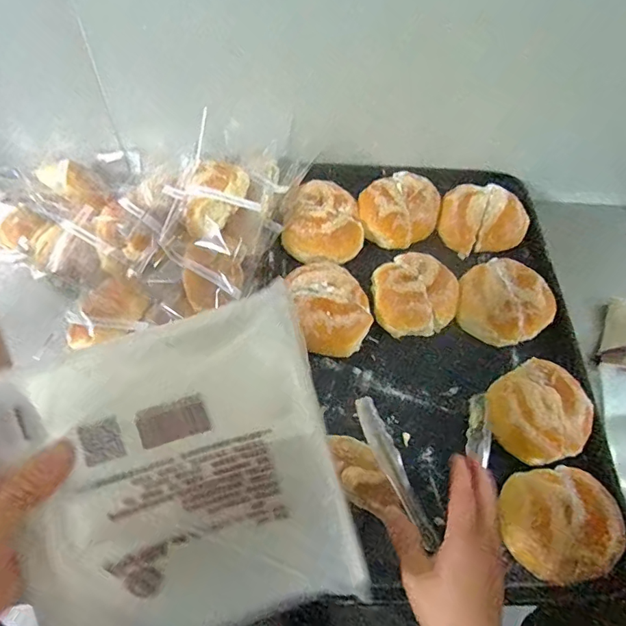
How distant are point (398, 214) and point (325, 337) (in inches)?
8.47

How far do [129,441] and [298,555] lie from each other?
12.6cm

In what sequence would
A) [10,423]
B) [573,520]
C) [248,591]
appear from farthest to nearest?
[573,520] → [248,591] → [10,423]

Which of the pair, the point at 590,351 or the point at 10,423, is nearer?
the point at 10,423

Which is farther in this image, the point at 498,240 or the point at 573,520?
the point at 498,240

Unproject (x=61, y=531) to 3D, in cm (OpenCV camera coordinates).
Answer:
(-14.8, 12.9, 28.5)

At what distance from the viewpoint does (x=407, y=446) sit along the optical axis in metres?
0.577

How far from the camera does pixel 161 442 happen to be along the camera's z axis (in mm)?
291

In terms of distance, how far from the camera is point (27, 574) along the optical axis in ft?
0.913

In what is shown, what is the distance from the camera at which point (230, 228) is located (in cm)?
63.5

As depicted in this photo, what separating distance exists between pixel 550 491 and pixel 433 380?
0.181 meters

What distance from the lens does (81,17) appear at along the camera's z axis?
2.029 feet

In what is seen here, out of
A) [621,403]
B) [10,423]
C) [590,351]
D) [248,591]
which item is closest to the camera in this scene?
[10,423]

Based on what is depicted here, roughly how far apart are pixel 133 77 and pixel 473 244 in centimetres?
53.8

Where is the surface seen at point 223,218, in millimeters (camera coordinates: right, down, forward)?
(-113, -119, 610)

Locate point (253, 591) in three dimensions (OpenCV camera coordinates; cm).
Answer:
(-3.8, 17.8, 30.9)

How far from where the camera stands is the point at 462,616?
13.06 inches

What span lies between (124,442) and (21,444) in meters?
0.056

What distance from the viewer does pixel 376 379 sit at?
0.620 metres

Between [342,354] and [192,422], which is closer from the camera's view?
[192,422]

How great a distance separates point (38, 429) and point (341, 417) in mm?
373

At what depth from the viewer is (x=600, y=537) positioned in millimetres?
480

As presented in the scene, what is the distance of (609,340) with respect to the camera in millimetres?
671
